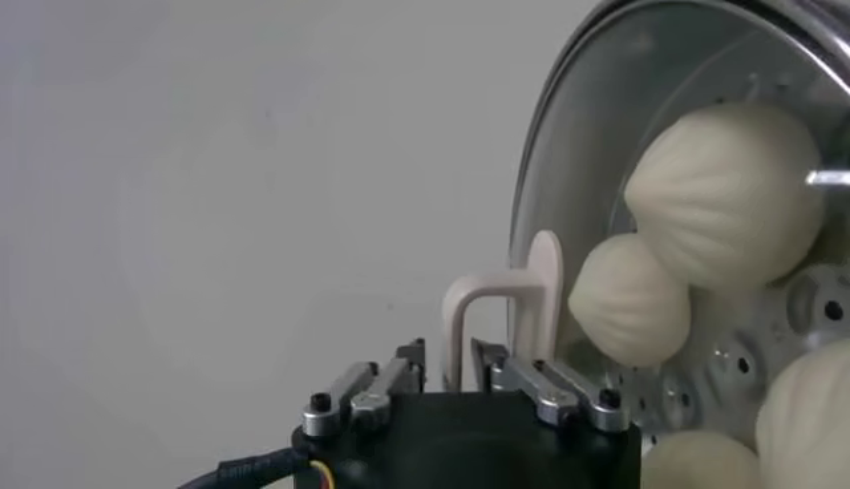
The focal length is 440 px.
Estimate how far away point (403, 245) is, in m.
0.522
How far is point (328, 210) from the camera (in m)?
0.511
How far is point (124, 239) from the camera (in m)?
0.508
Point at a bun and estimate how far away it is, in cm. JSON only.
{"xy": [724, 197], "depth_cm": 16.9}
